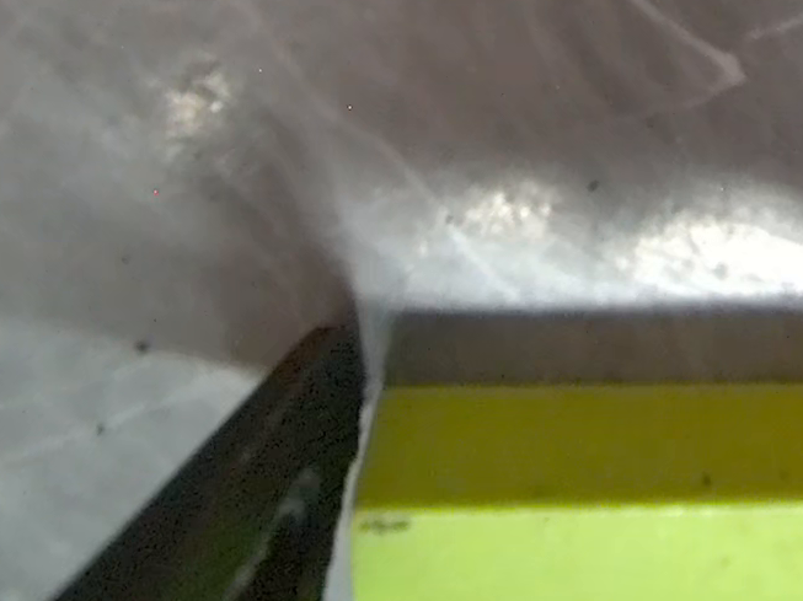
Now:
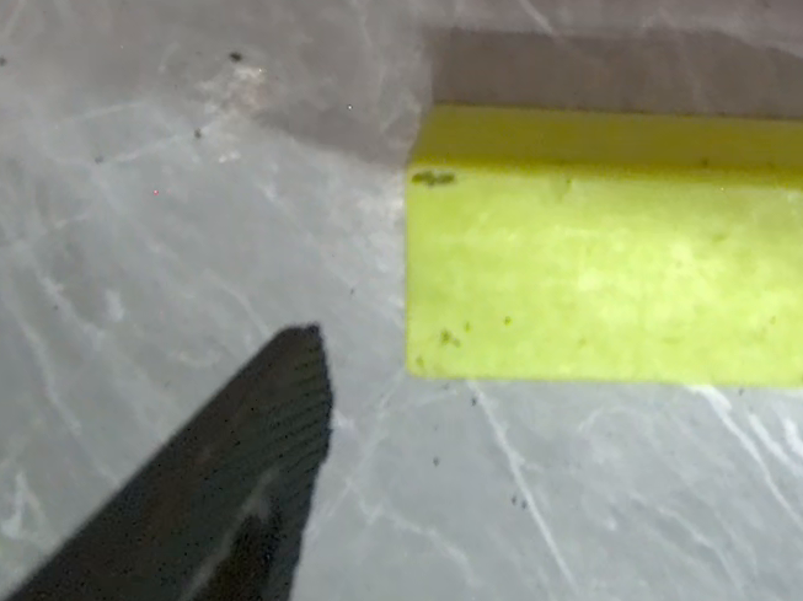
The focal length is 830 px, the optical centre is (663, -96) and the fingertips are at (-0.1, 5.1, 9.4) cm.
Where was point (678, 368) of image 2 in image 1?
out of view
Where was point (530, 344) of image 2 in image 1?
out of view
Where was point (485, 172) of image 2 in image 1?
[445, 513]
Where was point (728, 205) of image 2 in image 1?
[734, 528]
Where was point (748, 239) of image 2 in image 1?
[756, 561]
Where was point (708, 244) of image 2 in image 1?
[710, 569]
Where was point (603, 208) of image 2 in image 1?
[586, 540]
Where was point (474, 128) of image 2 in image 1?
[431, 435]
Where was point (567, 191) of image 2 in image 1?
[545, 526]
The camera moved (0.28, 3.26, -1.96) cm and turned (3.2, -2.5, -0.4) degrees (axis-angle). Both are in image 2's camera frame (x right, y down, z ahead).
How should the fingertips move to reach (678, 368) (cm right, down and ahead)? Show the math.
Match in image 1: out of view, so can't triangulate
Depth ≈ 10.9 cm
Right of the camera ≈ 0.2 cm
Down from the camera ≈ 5.7 cm
From the fingertips = (right, down, depth) − fingertips = (0.2, 5.7, 10.9) − (-0.1, 5.1, 9.4) = (0.3, 0.6, 1.5) cm
Between the fingers? maybe
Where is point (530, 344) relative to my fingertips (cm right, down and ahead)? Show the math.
Match in image 1: out of view, so can't triangulate
Depth ≈ 10.7 cm
Right of the camera ≈ -1.7 cm
Down from the camera ≈ 5.3 cm
From the fingertips = (right, down, depth) − fingertips = (-1.7, 5.3, 10.7) − (-0.1, 5.1, 9.4) = (-1.6, 0.2, 1.3) cm
Between the fingers? maybe
